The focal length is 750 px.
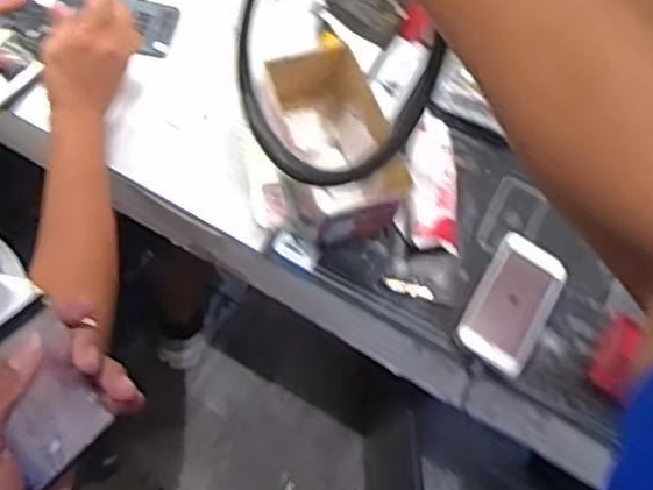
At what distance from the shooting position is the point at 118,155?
77.8cm

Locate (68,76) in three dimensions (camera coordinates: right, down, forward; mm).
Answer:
(-251, -163, 697)

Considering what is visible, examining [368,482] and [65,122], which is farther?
[368,482]

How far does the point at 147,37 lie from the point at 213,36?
0.08 metres

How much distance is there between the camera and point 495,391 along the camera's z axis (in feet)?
2.44

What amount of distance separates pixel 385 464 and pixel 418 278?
72.0 centimetres

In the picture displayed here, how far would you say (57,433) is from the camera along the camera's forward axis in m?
0.41

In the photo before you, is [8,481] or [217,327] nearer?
[8,481]

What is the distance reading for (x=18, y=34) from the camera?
0.79 m

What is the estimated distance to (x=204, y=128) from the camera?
0.82m

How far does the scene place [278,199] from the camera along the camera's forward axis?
0.79m

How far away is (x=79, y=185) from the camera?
716 mm

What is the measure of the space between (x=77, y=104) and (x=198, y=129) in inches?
5.84

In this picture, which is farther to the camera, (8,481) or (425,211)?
(425,211)

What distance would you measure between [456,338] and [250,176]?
0.27 m

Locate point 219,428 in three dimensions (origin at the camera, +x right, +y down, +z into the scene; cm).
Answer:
(-20.3, 33.9, 140.2)

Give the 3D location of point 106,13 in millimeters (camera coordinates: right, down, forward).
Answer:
(-216, -227, 704)

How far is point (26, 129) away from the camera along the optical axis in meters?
0.80

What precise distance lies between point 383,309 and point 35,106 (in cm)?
44.2

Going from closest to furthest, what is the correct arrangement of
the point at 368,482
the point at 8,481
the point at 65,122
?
the point at 8,481, the point at 65,122, the point at 368,482

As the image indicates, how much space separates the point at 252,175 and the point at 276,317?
729 mm

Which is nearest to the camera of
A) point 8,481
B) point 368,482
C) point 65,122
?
point 8,481

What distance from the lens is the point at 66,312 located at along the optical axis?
0.41 meters
